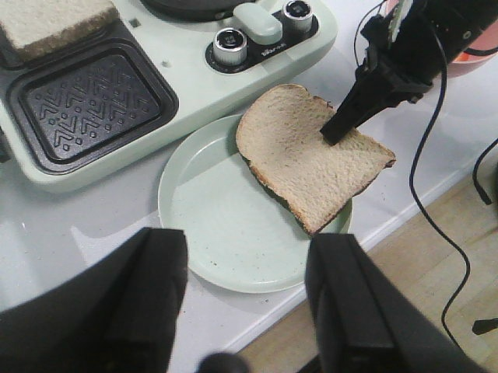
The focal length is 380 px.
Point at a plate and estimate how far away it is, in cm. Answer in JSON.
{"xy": [247, 244], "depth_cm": 35.4}
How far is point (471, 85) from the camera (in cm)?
46.2
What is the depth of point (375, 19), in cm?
30.5
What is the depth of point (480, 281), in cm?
112.7
